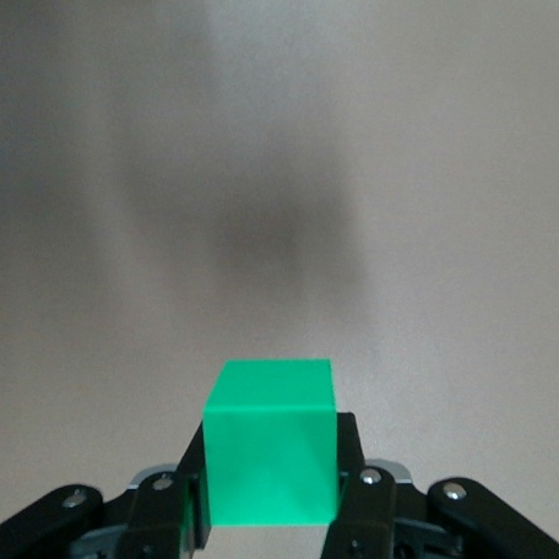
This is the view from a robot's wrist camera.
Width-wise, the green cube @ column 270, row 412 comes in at 3.5 cm.
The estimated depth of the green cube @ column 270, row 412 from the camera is 12.5 cm.
